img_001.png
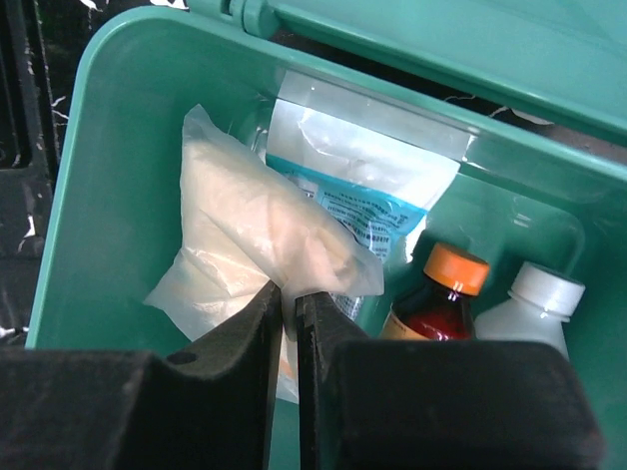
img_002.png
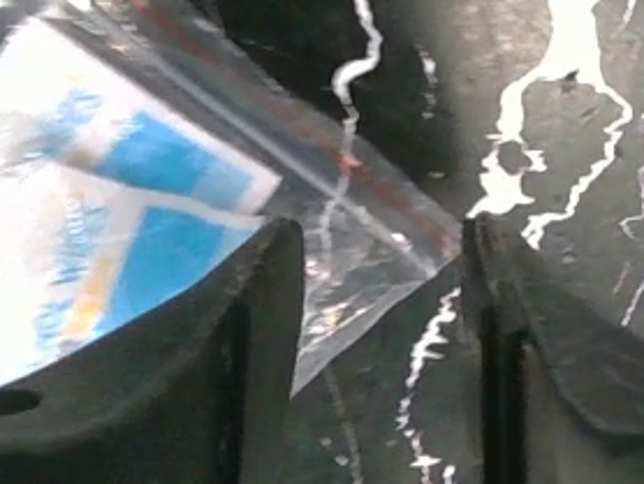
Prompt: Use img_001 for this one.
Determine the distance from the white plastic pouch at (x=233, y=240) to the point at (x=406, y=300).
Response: In the real scene, the white plastic pouch at (x=233, y=240) and the point at (x=406, y=300) are separated by 0.10 metres, point to point.

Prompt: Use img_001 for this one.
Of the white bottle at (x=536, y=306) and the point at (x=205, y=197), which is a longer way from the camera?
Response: Of the white bottle at (x=536, y=306) and the point at (x=205, y=197), the one with the larger depth is the white bottle at (x=536, y=306).

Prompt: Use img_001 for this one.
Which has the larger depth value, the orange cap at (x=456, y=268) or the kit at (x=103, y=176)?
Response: In terms of distance to the camera, between the orange cap at (x=456, y=268) and the kit at (x=103, y=176) the larger belongs to the orange cap.

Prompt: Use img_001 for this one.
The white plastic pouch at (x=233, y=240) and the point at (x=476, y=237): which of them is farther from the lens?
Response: Between the white plastic pouch at (x=233, y=240) and the point at (x=476, y=237), the one lying at greater depth is the point at (x=476, y=237).

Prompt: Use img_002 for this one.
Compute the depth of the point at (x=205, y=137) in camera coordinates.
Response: The camera depth at the point at (x=205, y=137) is 0.16 metres.

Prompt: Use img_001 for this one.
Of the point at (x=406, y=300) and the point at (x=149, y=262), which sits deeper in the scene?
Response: From the camera's viewpoint, the farther of the point at (x=406, y=300) and the point at (x=149, y=262) is the point at (x=406, y=300).

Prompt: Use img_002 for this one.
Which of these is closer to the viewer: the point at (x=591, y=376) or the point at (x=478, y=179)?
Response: Out of the point at (x=591, y=376) and the point at (x=478, y=179), closest to the camera is the point at (x=591, y=376).

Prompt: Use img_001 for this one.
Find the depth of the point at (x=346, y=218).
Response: The camera sees the point at (x=346, y=218) at a depth of 0.19 metres.

